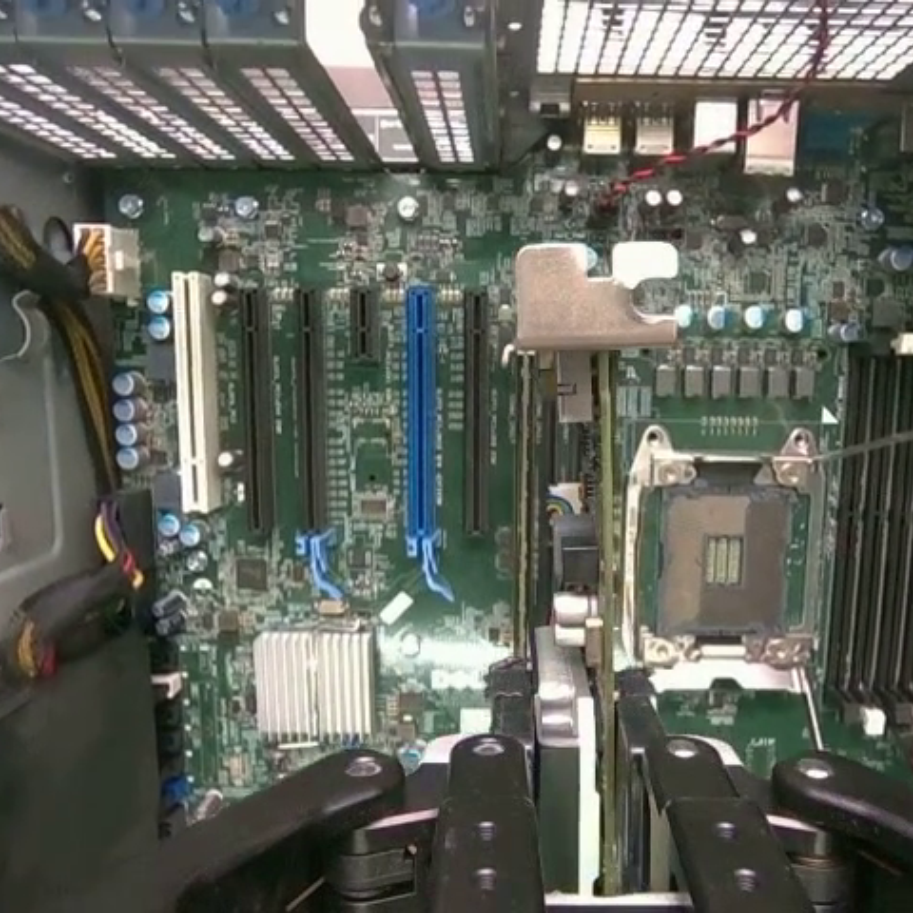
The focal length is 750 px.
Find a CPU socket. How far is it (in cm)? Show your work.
Position in the image: (725, 556)
Edge pixels: (716, 682), (727, 452)
Size in the image = √((727 - 716)² + (682 - 452)²) = 230 px
Physical size ≈ 8.8 cm
Distance = focal length · physical size / size in the image = 750 · 8.8 / 230 = 28.7 cm
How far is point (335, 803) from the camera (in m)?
0.09
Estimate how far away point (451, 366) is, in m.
0.28
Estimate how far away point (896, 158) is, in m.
0.26
